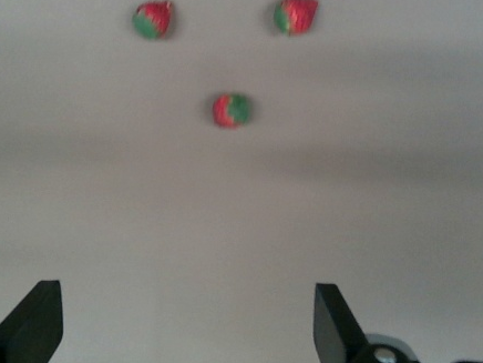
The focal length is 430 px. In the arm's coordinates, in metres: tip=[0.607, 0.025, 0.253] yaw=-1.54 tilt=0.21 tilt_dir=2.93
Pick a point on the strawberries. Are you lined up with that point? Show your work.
Strawberries: at (230, 110)
Spot straight below the gripper: (219, 120)
Gap right in the picture: about 0.010 m
Gap up in the picture: about 0.010 m
Picture right, in the arm's axes = (cos(yaw), sin(yaw)) = (cos(-1.54), sin(-1.54)) = (0.031, -1.000)
Picture up, in the arm's axes = (-sin(yaw), cos(yaw)) = (1.000, 0.031)
Move = gap right * picture right + gap up * picture up = 0.010 * (0.031, -1.000) + 0.010 * (1.000, 0.031) = (0.010, -0.010) m
Goal = tip + move = (0.607, 0.025) + (0.010, -0.010) = (0.617, 0.015) m
Distance to move = sqrt(0.010^2 + (-0.010)^2) = 0.014 m
Lined up (within 0.02 m)? 0.014 < 0.02, so yes
